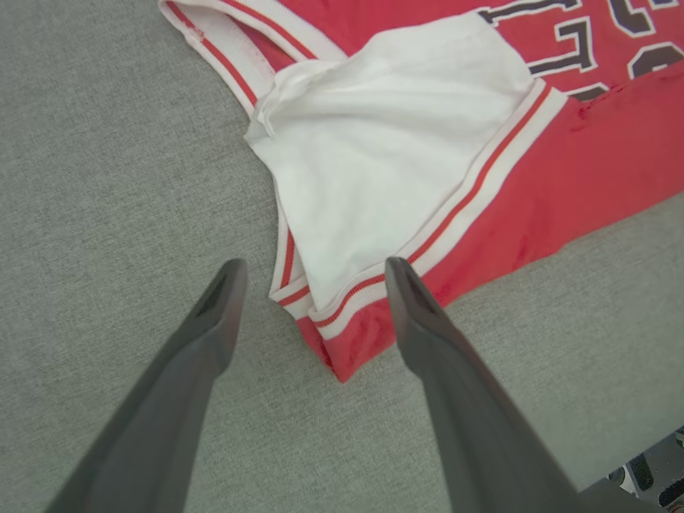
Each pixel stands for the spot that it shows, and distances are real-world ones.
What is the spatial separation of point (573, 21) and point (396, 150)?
0.120 m

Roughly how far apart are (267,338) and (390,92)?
4.88 inches

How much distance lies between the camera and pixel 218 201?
151mm

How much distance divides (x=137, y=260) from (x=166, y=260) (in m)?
0.013

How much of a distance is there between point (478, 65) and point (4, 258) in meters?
0.234

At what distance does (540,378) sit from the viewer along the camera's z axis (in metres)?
0.188

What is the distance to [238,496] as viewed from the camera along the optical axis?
0.159 metres

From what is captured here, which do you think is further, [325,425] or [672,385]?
[672,385]

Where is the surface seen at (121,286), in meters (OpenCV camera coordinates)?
(-0.098, 0.014, 0.144)

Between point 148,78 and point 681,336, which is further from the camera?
point 681,336

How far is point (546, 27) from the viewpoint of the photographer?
178mm

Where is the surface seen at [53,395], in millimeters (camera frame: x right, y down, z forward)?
(-129, 63, 140)

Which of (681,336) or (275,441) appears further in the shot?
(681,336)

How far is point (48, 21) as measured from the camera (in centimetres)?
13.6

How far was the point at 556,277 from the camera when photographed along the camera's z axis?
185mm

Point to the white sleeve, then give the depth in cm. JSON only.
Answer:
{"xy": [389, 149], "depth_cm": 16.2}

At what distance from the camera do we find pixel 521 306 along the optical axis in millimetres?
182

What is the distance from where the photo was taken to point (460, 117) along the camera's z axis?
165 mm
